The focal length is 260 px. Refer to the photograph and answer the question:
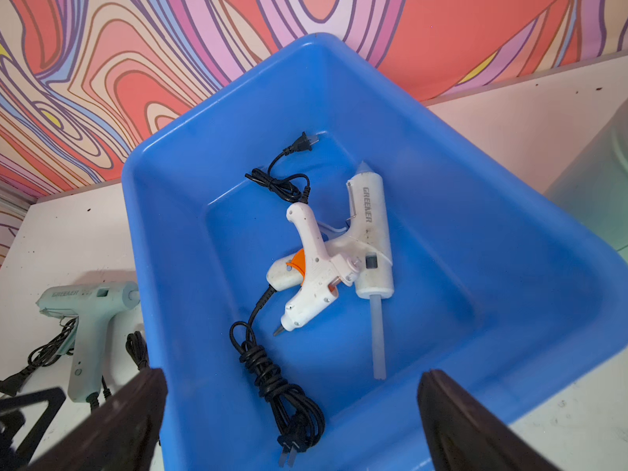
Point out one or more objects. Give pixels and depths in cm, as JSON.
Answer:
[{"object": "box", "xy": [483, 228], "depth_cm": 23.3}]

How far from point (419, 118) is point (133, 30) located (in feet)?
1.264

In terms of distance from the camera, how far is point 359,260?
0.277 metres

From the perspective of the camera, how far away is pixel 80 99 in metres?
0.404

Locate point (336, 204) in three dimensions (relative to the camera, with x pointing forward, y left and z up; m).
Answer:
(0.376, -0.030, 0.041)

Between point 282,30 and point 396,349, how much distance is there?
40.0 cm

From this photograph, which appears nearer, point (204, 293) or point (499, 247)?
point (499, 247)

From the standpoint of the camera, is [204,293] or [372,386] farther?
[204,293]

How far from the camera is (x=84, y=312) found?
345mm

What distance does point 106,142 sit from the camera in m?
0.476

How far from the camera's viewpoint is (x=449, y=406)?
0.284 feet

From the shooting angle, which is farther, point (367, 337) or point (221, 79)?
point (221, 79)

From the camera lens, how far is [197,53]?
1.215 ft

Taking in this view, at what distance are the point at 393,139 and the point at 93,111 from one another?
490 millimetres

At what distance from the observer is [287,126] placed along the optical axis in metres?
0.403

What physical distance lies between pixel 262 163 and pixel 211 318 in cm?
23.9

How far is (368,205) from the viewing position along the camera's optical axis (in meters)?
0.315

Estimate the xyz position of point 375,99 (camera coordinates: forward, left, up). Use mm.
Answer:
(290, -65, 137)
